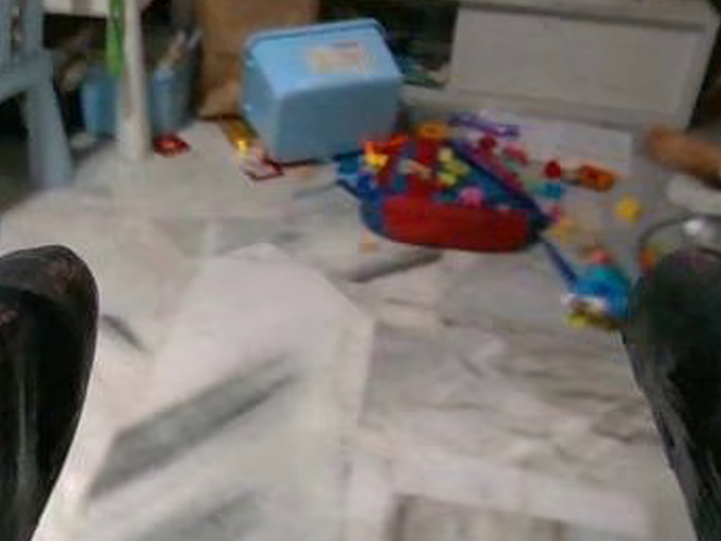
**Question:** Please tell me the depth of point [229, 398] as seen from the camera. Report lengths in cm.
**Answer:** Looks like 118.2cm.

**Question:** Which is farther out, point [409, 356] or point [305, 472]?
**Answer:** Point [409, 356], by depth.

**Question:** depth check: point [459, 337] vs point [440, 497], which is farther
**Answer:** Point [459, 337] is further.

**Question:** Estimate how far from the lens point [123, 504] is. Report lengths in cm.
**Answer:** Maybe 102.3cm.

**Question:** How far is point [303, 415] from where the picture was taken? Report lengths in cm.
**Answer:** Its depth is about 116.8cm.

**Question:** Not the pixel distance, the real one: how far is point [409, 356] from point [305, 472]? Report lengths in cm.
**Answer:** It's about 27.7cm.

